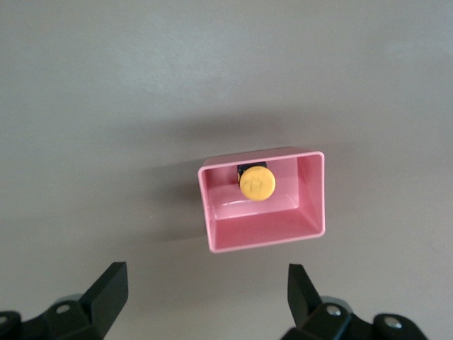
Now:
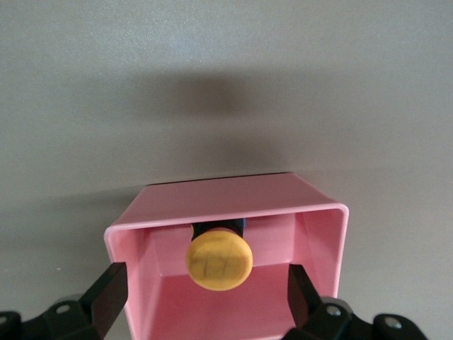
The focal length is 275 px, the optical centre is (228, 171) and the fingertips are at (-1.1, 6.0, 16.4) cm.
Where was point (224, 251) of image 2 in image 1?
[260, 175]
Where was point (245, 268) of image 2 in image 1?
[272, 185]
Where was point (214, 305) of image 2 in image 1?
[252, 229]
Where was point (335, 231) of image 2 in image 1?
[318, 167]
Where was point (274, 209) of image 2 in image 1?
[283, 155]
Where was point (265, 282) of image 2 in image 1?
[282, 217]
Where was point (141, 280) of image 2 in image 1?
[209, 207]
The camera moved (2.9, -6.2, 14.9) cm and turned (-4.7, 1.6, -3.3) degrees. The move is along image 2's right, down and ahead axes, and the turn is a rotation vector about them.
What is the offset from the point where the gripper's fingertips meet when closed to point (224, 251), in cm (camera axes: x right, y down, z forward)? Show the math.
In image 1: (260, 175)
Lens distortion: small
Corrected for the turn = (260, 175) rotated by (4.7, -1.6, 3.3) degrees = (253, 154)
Parallax in y = 154 - 251 = -97 px
Pixels from centre = 154 - 171 = -17 px
Depth = (focal length * move down - pixels from centre * move ahead) / parallax = (275 * (-6.2) - (-17) * 14.9) / (-97) = (-1705 - (-253.3)) / (-97) = -1451.7 / (-97) = 15.0 cm
Right of the camera = (x - centre x) * depth / focal length = (224 - 228) * 15.0 / 275 = -0.2 cm
Down from the camera = (y - centre y) * depth / focal length = (251 - 171) * 15.0 / 275 = 4.4 cm
Offset = (right, down, depth) - fingertips = (-0.2, 4.4, 15.0) - (-1.1, 6.0, 16.4) = (0.9, -1.6, -1.4) cm
Between the fingers? maybe
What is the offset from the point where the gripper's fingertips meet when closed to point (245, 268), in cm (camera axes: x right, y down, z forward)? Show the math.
In image 1: (272, 185)
Lens distortion: small
Corrected for the turn = (272, 185) rotated by (4.7, -1.6, 3.3) degrees = (264, 165)
Parallax in y = 165 - 268 = -103 px
Pixels from centre = 165 - 171 = -6 px
Depth = (focal length * move down - pixels from centre * move ahead) / parallax = (275 * (-6.2) - (-6) * 14.9) / (-103) = (-1705 - (-89.4)) / (-103) = -1615.6 / (-103) = 15.7 cm
Right of the camera = (x - centre x) * depth / focal length = (245 - 228) * 15.7 / 275 = 1.0 cm
Down from the camera = (y - centre y) * depth / focal length = (268 - 171) * 15.7 / 275 = 5.5 cm
Offset = (right, down, depth) - fingertips = (1.0, 5.5, 15.7) - (-1.1, 6.0, 16.4) = (2.1, -0.5, -0.7) cm
Between the fingers? maybe
